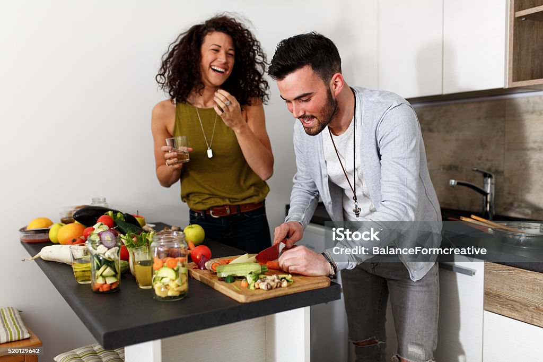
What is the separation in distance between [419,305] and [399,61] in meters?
1.32

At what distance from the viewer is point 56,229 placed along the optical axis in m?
1.92

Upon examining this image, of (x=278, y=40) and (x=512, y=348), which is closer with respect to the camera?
(x=512, y=348)

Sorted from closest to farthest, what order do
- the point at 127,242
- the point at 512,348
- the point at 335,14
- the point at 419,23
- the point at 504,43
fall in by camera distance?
the point at 127,242 → the point at 512,348 → the point at 504,43 → the point at 419,23 → the point at 335,14

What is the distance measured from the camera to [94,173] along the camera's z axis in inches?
97.1

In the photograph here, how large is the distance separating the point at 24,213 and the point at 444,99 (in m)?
2.22

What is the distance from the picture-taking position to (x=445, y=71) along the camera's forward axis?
2225mm

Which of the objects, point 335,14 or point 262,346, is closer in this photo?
point 262,346

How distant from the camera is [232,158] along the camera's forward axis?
7.14 feet

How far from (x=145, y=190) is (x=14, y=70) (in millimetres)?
859

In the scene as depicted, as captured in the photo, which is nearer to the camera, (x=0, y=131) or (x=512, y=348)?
(x=512, y=348)

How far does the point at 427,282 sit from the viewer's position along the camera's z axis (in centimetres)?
168

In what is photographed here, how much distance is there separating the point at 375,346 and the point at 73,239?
4.19 ft

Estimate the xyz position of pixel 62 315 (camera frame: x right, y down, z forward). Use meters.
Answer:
(-1.06, 0.68, 2.41)

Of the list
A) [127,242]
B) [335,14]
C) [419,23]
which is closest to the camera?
[127,242]

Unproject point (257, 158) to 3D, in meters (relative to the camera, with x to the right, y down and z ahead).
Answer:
(-0.06, -0.10, 2.06)

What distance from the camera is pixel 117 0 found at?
2.46 metres

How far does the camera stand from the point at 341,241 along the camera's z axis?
55.7 inches

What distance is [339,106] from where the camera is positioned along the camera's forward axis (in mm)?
1634

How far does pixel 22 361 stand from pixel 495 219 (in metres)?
2.17

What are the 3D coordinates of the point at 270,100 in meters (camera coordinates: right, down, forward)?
(-0.01, -0.51, 3.01)

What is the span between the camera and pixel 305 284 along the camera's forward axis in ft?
4.01

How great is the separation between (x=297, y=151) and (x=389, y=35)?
1002mm
